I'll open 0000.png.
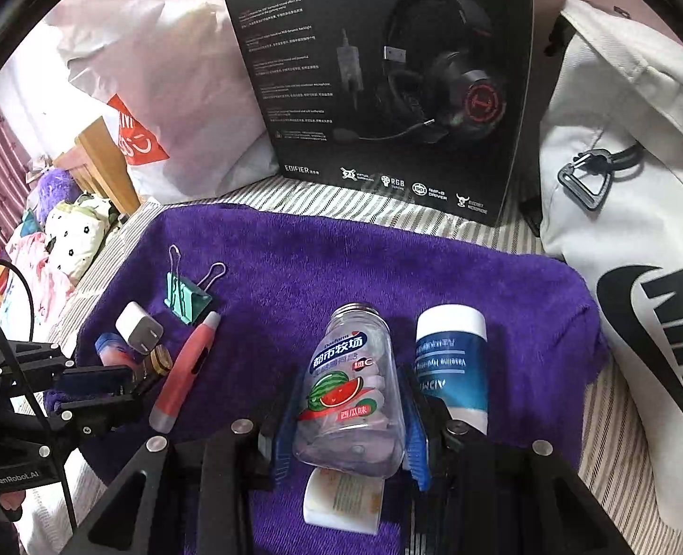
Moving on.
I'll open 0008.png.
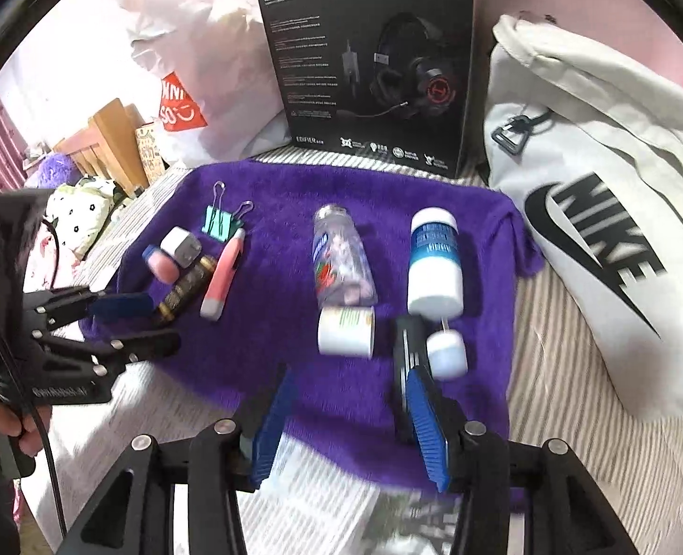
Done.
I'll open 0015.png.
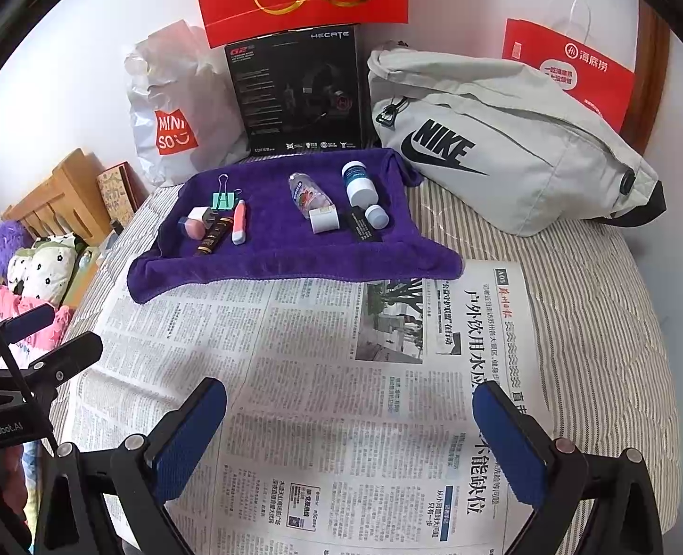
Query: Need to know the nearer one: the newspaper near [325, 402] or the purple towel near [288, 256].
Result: The newspaper.
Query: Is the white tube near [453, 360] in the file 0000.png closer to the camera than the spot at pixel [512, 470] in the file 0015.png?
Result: No.
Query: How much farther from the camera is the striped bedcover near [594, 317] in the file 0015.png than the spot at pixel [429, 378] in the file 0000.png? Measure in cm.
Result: 13.0 cm.
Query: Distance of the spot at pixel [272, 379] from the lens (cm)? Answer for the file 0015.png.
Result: 24.4 cm.
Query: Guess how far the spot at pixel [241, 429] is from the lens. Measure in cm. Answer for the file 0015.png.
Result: 20.8 cm.
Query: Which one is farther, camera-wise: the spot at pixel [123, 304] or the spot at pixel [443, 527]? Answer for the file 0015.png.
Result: The spot at pixel [123, 304].
